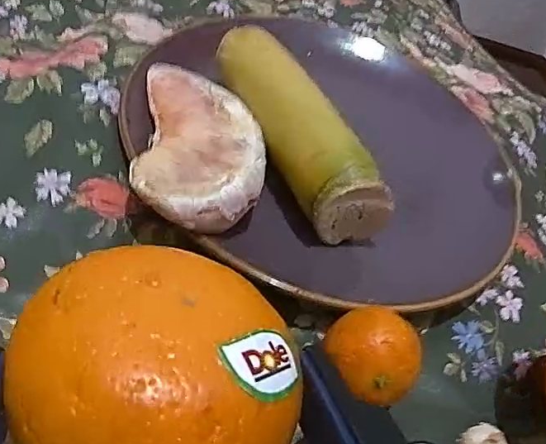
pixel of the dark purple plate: (420, 155)
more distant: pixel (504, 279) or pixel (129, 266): pixel (504, 279)
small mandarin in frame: yes
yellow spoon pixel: not in view
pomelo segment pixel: (201, 159)
